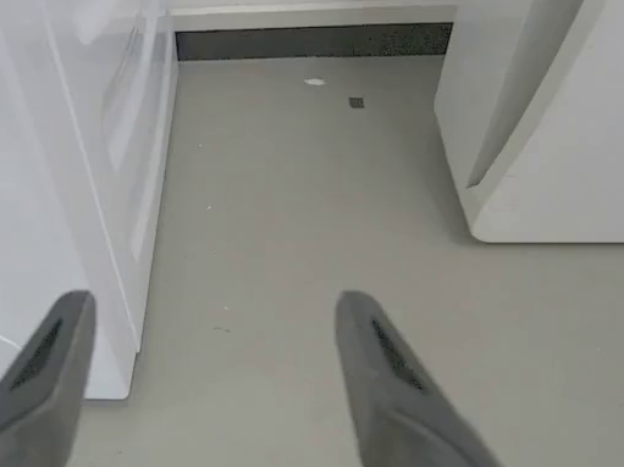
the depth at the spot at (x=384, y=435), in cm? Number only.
8.8
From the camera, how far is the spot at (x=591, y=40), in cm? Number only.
43.0
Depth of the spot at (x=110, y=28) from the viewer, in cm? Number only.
39.8
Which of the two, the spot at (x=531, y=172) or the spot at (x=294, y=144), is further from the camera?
spot at (x=294, y=144)
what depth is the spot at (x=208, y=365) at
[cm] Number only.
50.2
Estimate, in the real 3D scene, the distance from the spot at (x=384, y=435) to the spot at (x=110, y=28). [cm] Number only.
38.2
